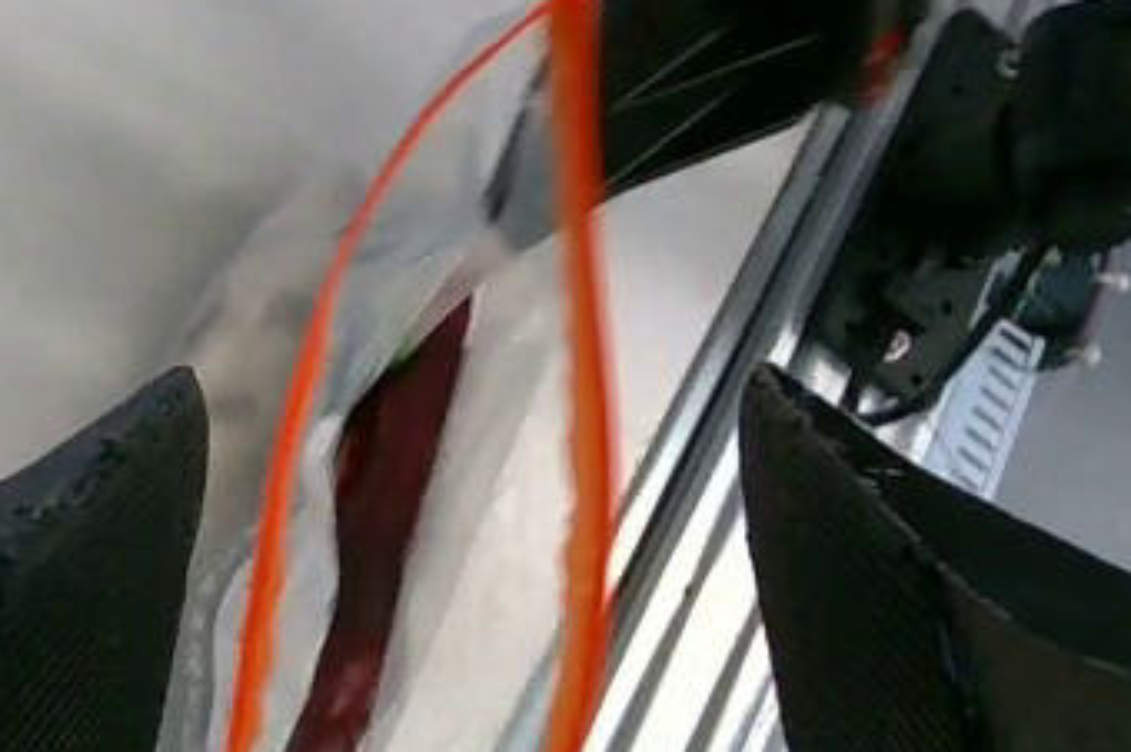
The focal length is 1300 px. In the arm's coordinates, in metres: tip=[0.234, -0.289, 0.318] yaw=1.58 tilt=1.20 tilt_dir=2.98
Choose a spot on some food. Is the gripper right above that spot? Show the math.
Food: at (357, 663)
Going straight down, the gripper lands at: (105, 515)
Error right in the picture ≈ 0.081 m
Error up in the picture ≈ -0.048 m
Picture right, in the arm's axes = (cos(yaw), sin(yaw)) = (cos(1.58), sin(1.58)) = (-0.009, 1.000)
Picture up, in the arm's axes = (-sin(yaw), cos(yaw)) = (-1.000, -0.009)
Move = error right * picture right + error up * picture up = 0.081 * (-0.009, 1.000) + (-0.048) * (-1.000, -0.009) = (0.047, 0.081) m
Goal = tip + move = (0.234, -0.289) + (0.047, 0.081) = (0.281, -0.208) m
Length of the move = sqrt(0.047^2 + 0.081^2) = 0.094 m
Lined up (within 0.02 m)? 0.094 >= 0.02, so no
